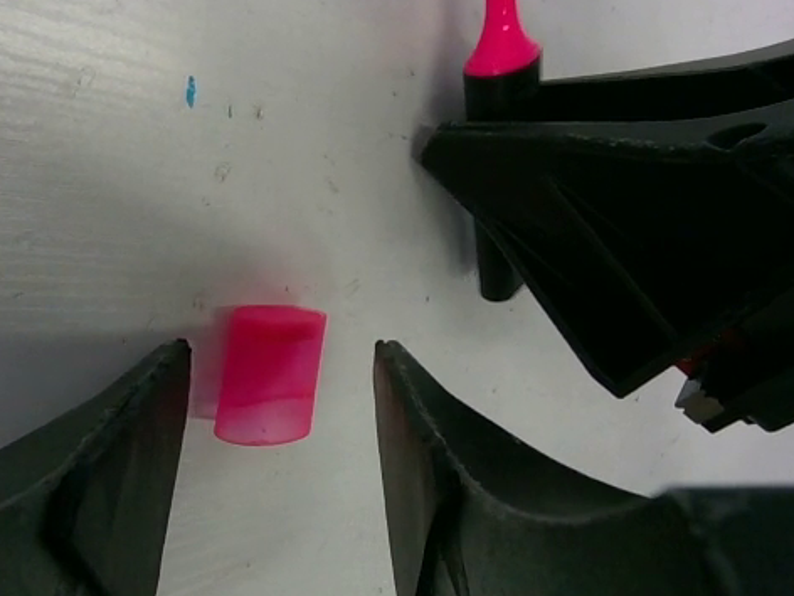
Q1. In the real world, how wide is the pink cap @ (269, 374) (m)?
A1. approximately 0.025 m

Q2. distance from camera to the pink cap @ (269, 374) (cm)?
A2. approximately 15.4 cm

